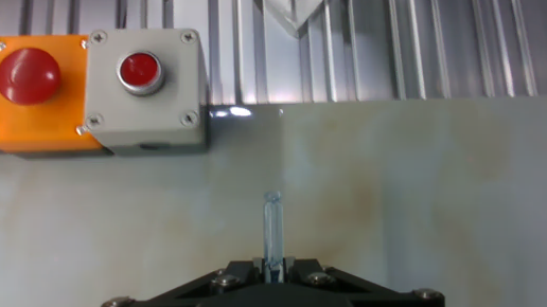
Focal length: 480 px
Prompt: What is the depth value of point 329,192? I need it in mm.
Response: About 395 millimeters.

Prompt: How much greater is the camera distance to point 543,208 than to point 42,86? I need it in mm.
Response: About 88 millimeters.

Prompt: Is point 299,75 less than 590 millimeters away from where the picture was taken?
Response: Yes.

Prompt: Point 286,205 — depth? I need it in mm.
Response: About 391 millimeters.

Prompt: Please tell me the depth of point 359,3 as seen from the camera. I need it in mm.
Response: About 433 millimeters.

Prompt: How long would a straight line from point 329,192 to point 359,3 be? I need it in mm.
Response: About 177 millimeters.

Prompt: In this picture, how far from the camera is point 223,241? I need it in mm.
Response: About 382 millimeters.

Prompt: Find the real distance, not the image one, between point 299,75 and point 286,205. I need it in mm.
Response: About 114 millimeters.

